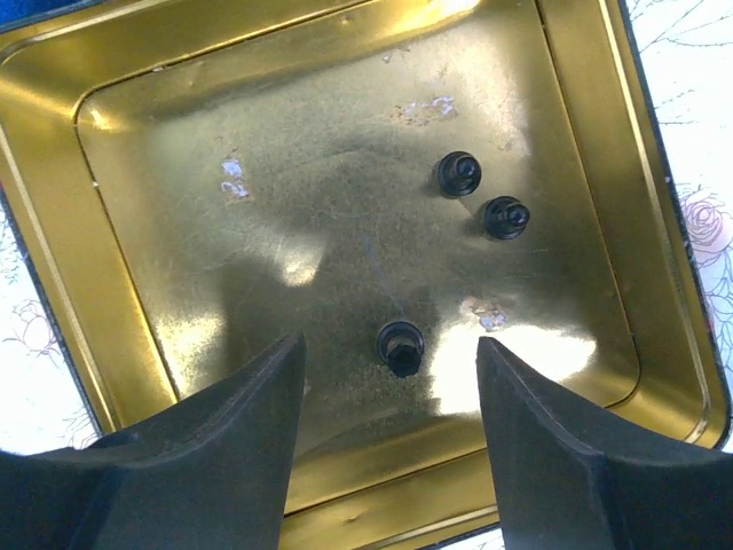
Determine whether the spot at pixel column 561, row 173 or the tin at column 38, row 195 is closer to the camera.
Closer: the tin at column 38, row 195
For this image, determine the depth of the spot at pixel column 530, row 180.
Its depth is about 17.6 cm.
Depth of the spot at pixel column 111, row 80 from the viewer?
The depth is 17.4 cm.
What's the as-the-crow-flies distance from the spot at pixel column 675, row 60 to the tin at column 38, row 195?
~21.7 cm
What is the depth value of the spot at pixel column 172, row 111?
I'd estimate 17.8 cm.
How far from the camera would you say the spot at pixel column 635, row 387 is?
The camera is 18.0 cm from the spot at pixel column 635, row 387.
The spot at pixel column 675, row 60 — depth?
Estimated at 17.5 cm.
